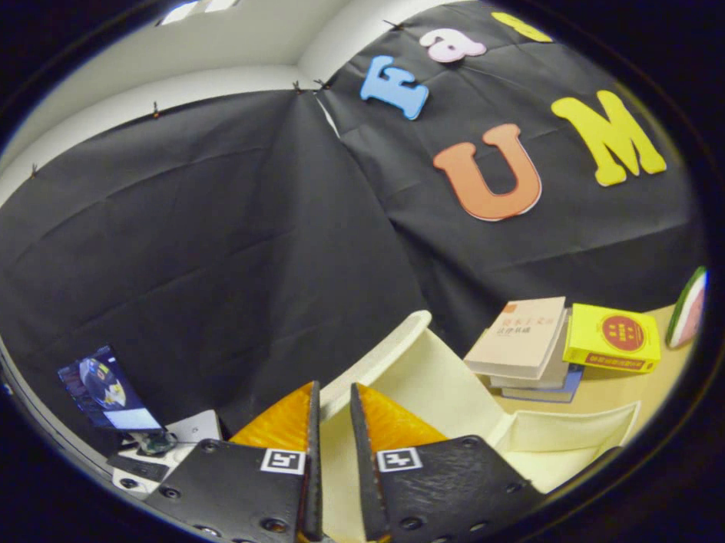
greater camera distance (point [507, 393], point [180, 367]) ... Point [180, 367]
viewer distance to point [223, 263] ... 27.0 inches
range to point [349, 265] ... 33.3 inches
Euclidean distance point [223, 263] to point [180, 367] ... 18.1 inches
